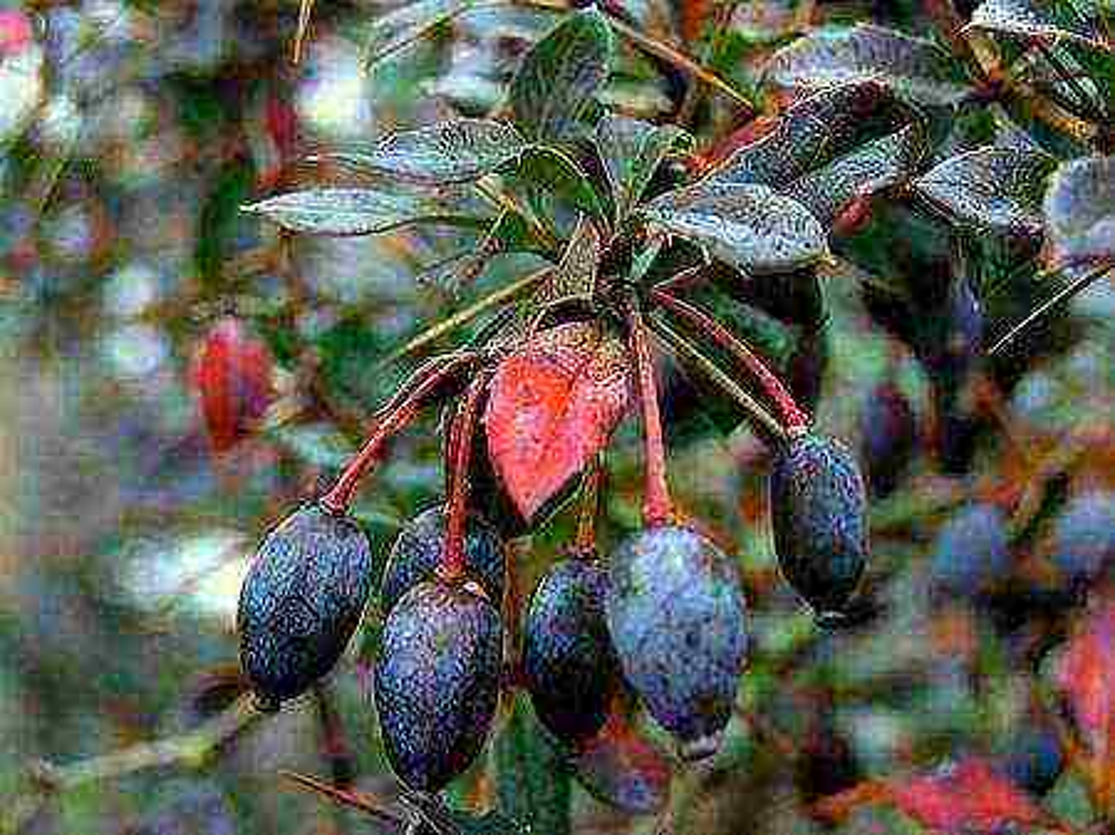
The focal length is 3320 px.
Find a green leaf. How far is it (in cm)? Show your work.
Position in the image: (353, 211)
Edges: (244, 209), (484, 221)
Size in pixels = √((484 − 244)² + (221 − 209)²) = 240 px
Actual size ≈ 1.1 cm
Depth = focal length × actual size ÷ size in pixels = 3320 × 1.1 ÷ 240 = 15.2 cm
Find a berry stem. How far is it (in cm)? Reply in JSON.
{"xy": [650, 427], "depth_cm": 14.3}
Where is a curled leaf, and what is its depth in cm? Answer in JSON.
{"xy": [870, 63], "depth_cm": 16.7}
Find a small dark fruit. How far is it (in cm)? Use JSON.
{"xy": [680, 630], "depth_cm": 13.7}
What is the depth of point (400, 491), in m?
0.211
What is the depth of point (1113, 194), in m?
0.136
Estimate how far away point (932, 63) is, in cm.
16.8
